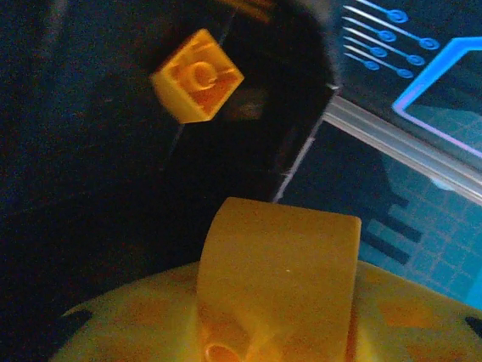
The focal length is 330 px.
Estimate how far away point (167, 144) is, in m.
0.194
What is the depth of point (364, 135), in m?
0.576
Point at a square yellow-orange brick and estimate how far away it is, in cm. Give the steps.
Location: (197, 73)
Opposite edges: (168, 110), (224, 54)
Apparent span = sqrt((224 - 168)^2 + (110 - 54)^2) = 79 px
Actual span: about 4.0 cm
Distance = focal length * actual span / apparent span = 330 * 4.0 / 79 = 16.7 cm
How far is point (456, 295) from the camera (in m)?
0.544
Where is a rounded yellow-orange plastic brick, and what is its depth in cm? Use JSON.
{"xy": [280, 251], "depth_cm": 6.9}
